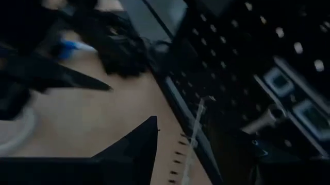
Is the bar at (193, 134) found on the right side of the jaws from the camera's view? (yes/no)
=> Yes.
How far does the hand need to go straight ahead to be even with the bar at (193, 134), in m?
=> 0.243 m.
